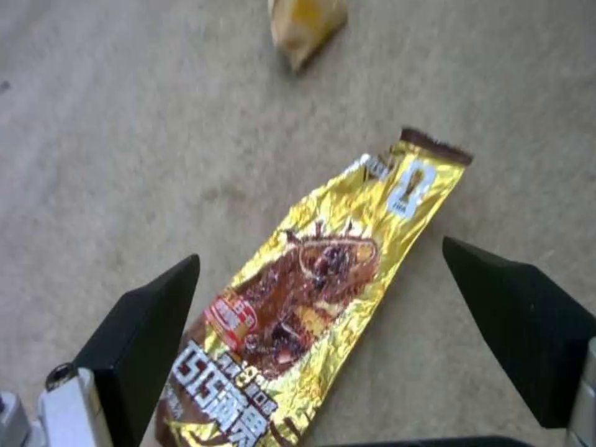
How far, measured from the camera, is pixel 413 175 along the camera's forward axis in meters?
0.19

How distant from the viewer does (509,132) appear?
21.2cm

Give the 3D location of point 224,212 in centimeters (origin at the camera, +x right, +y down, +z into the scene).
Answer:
(-5.1, -0.4, 21.5)

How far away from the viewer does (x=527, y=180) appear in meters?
0.20

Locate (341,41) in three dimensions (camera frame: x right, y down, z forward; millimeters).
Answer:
(40, -121, 276)

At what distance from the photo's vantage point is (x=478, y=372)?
0.15m

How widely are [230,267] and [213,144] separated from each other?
87mm

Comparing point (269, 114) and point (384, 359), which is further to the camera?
point (269, 114)

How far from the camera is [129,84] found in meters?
0.29

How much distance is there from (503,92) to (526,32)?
0.200ft

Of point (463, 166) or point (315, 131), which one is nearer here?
point (463, 166)

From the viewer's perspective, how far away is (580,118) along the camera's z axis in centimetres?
21.0

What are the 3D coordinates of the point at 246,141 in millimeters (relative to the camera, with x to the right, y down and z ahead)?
(-40, -46, 240)

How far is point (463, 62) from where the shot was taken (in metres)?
0.25

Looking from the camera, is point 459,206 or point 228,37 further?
point 228,37

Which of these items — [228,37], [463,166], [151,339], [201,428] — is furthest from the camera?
[228,37]

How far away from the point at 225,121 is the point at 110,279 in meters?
0.12

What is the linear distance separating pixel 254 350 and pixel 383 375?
0.229ft

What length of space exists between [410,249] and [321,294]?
0.189ft

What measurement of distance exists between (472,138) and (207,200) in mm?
191

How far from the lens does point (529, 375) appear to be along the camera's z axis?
82 mm

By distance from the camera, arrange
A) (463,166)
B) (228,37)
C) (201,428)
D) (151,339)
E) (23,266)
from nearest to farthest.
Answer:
(151,339) < (201,428) < (463,166) < (23,266) < (228,37)

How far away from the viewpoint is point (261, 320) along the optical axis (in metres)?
0.17
